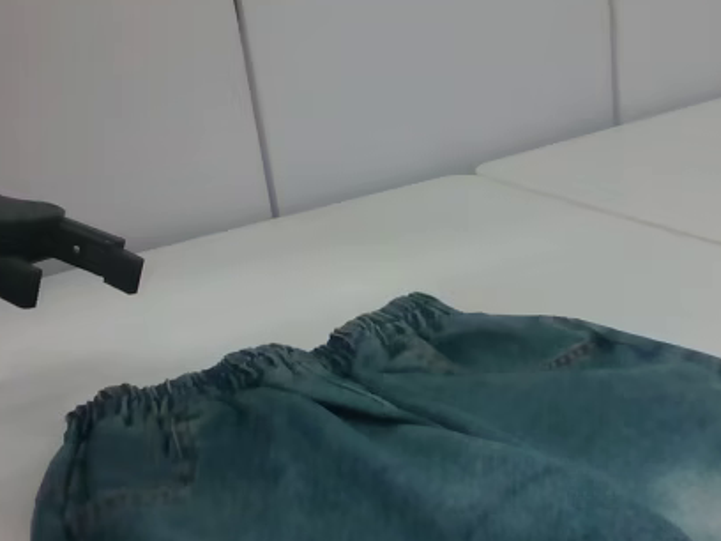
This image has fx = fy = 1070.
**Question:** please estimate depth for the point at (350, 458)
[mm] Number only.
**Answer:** 522

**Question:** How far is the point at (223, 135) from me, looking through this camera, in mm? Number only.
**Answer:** 969

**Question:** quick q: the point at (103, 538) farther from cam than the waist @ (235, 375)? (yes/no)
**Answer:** No

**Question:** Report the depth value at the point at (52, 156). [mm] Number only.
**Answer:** 919

